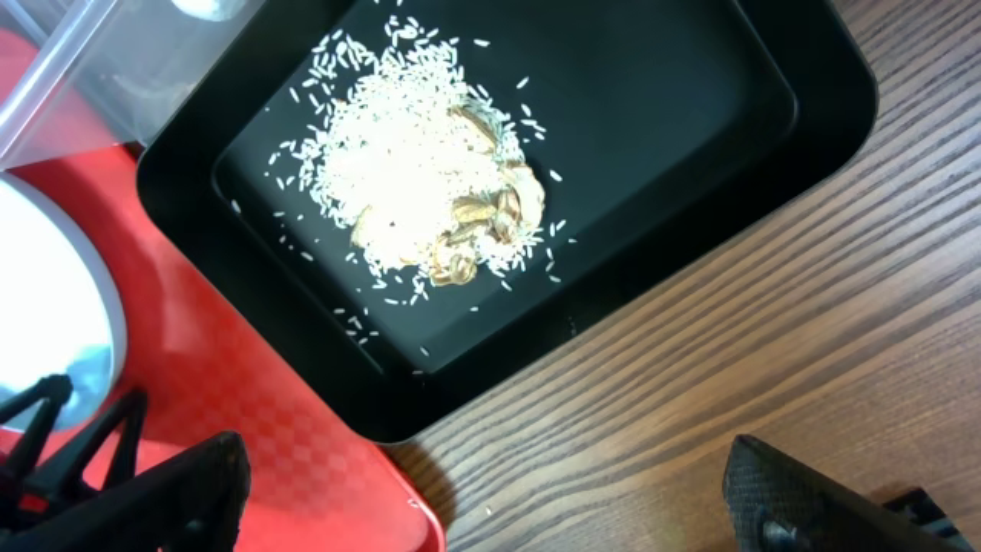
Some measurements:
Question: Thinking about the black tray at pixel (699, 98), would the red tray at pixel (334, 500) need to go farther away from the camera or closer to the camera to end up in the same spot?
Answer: Closer.

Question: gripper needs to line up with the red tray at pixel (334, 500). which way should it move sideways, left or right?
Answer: Left.

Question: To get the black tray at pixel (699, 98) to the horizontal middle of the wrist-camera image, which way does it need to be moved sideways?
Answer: Left.

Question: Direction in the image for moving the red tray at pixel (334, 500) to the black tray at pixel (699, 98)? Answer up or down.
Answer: Up.

